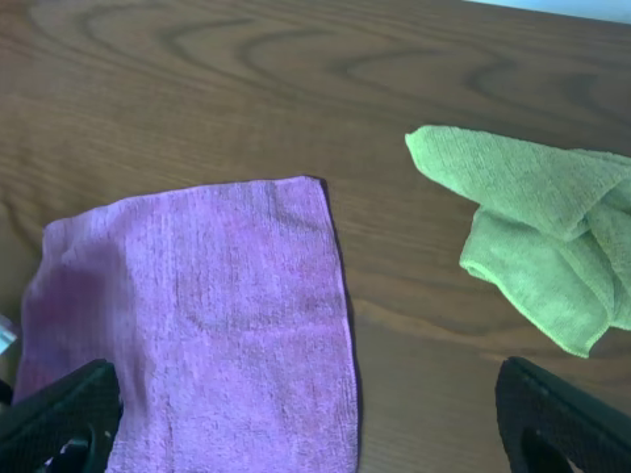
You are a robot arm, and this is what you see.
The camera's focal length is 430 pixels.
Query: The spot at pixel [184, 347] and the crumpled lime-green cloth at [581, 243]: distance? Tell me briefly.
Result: It comes to 35.0 cm.
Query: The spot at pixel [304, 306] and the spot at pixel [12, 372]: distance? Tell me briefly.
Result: It comes to 28.5 cm.
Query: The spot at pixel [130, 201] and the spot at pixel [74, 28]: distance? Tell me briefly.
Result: It comes to 23.8 cm.
